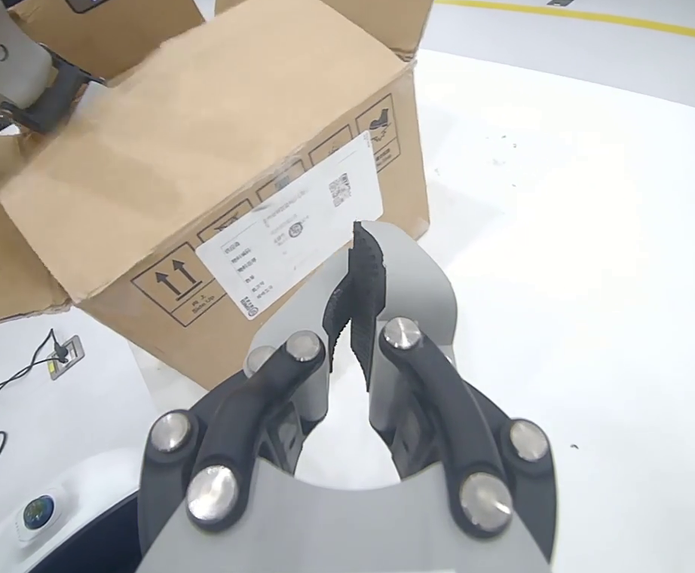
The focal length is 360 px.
**camera distance: the surface at (430, 353) less than the surface at (163, 198)? Return JSON.**
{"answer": true}

**How far off is the surface at (447, 138) from whoever took this picture (inches)? Return JSON.**
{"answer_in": 16.2}

**Can you measure the surface at (163, 198) to the surface at (430, 353) (inches)? Return JSON.**
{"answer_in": 6.6}

**What's nearer the camera in this picture, the surface at (368, 12) or the surface at (15, 356)? Return JSON.**
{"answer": "surface at (368, 12)"}

**Say the depth of the surface at (580, 31). I need it in inches. Return JSON.**
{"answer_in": 62.2}

**Camera-to-surface at (527, 248) range (inches)? Return JSON.**
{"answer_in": 12.0}

**Please compute the straight-line distance between the surface at (527, 248) and the surface at (447, 138). I need it in inches. Return JSON.**
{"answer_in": 7.2}

